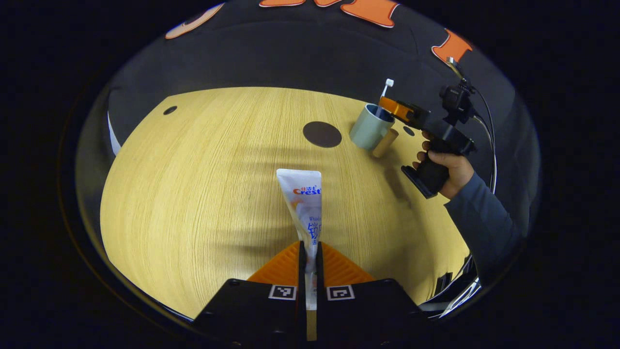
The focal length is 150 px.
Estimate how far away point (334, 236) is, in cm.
20.9
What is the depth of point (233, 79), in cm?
37.6
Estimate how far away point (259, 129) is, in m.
0.289
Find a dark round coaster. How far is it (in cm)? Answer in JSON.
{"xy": [321, 134], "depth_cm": 31.8}
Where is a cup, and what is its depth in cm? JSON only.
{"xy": [375, 130], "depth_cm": 26.9}
